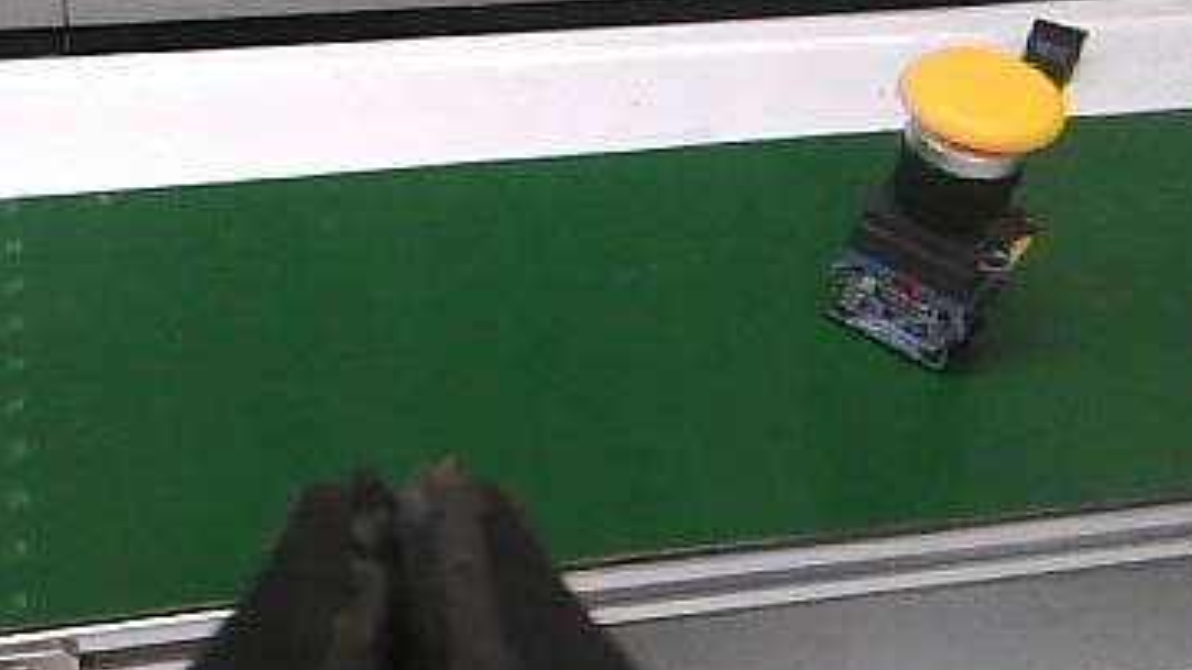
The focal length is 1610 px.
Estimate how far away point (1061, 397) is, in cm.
41.1
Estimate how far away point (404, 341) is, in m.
0.415
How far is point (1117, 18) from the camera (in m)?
0.690
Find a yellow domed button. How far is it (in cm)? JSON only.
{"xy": [975, 100], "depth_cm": 38.3}
